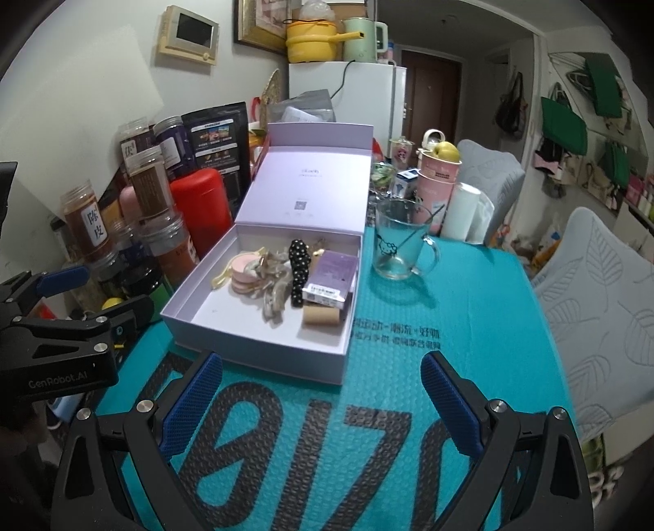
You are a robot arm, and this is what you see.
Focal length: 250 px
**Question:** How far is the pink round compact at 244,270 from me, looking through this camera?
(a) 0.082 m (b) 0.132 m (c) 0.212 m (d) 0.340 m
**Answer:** (d) 0.340 m

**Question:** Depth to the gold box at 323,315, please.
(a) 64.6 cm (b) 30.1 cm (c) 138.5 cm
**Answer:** (b) 30.1 cm

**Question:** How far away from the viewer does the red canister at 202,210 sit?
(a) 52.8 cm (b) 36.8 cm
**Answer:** (b) 36.8 cm

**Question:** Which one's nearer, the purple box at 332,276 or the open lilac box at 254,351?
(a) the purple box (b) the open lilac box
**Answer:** (b) the open lilac box

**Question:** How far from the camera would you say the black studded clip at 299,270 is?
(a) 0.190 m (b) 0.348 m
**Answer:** (b) 0.348 m

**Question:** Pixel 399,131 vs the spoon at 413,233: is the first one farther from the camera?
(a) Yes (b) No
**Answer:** (a) Yes

